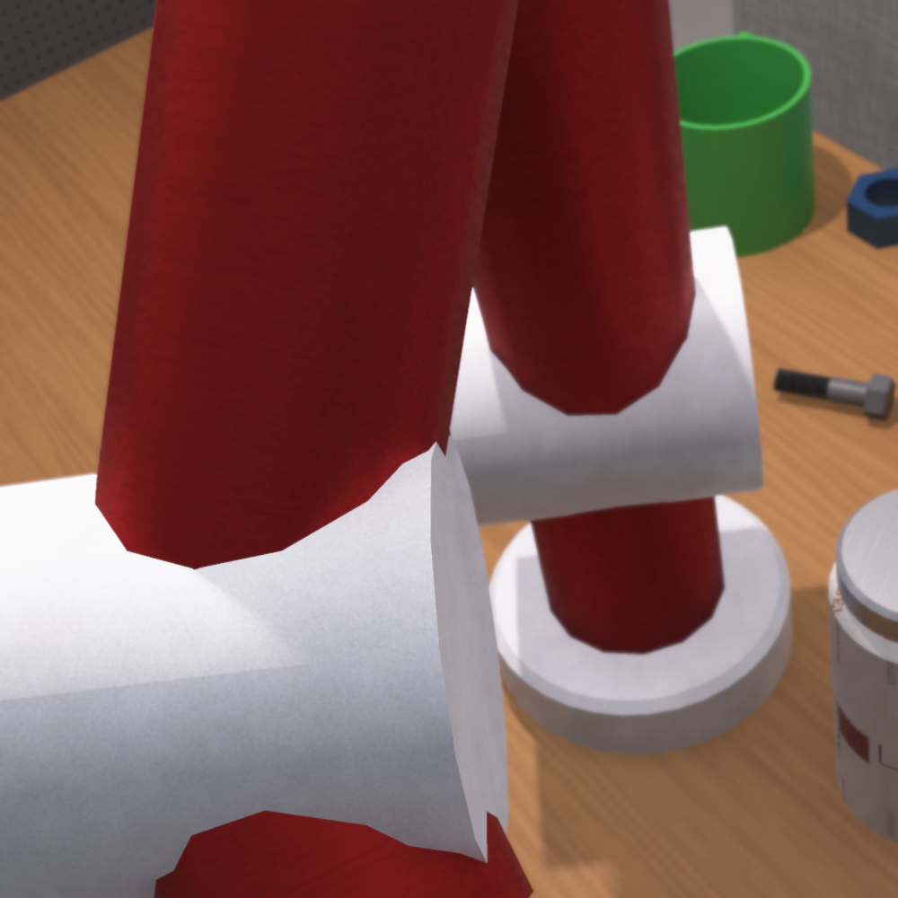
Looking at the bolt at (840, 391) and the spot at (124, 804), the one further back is the bolt at (840, 391).
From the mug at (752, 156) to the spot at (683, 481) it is 12.0 in.
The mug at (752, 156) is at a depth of 32.8 in.
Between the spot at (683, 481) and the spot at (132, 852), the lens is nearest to the spot at (132, 852).
